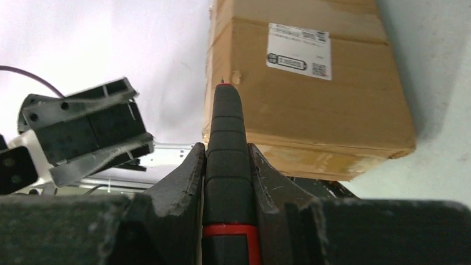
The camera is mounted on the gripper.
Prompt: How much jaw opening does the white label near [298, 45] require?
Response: 2.9 inches.

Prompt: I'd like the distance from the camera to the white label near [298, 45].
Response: 12.2 inches.

